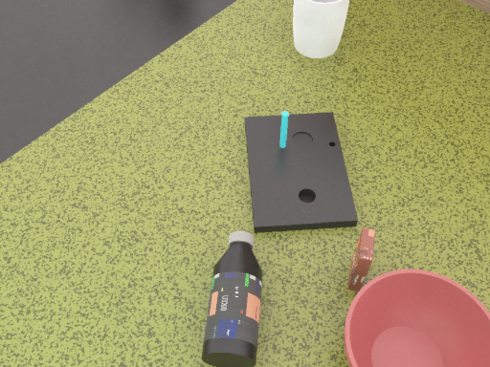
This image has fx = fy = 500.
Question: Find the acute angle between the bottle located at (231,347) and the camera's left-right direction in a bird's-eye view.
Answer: 85 degrees

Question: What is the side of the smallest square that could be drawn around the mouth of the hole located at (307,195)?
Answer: 2.3 centimeters

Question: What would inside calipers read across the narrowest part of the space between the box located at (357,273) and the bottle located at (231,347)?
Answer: 10.1 centimeters

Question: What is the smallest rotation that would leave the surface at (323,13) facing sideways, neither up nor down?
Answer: 0 degrees

